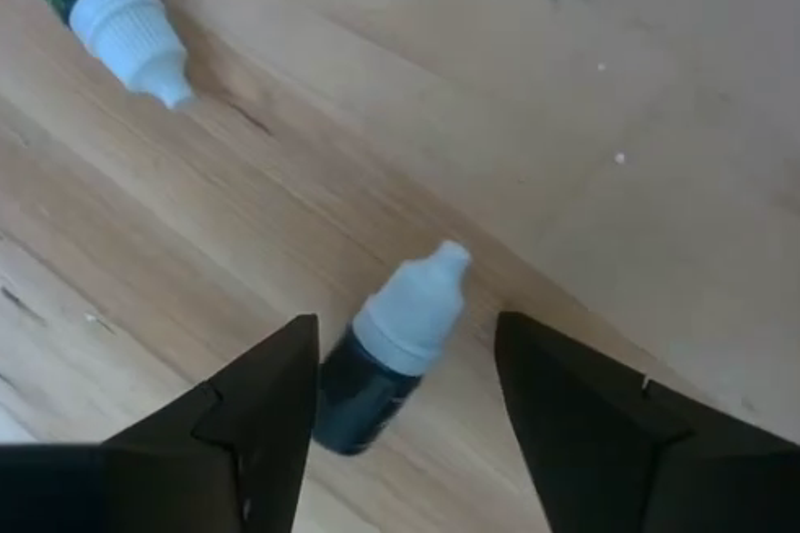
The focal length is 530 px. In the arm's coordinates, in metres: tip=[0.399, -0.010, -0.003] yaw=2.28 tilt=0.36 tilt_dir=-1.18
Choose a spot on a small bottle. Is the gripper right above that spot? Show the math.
Small bottle: pixel (375, 364)
Spot straight below the gripper: (415, 336)
Gap right in the image ≈ -0.007 m
Gap up in the image ≈ -0.005 m
Image right, in the arm's axes = (cos(yaw), sin(yaw)) = (cos(2.28), sin(2.28)) = (-0.651, 0.759)
Image up, in the arm's axes = (-sin(yaw), cos(yaw)) = (-0.759, -0.651)
Move = gap right × image right + gap up × image up = -0.007 × (-0.651, 0.759) + (-0.005) × (-0.759, -0.651) = (0.008, -0.002) m
Target = tip + move = (0.399, -0.010) + (0.008, -0.002) = (0.407, -0.012) m
Length of the move = √(0.008² + (-0.002)²) = 0.008 m
Lined up (within 0.02 m)? 0.008 < 0.02, so yes
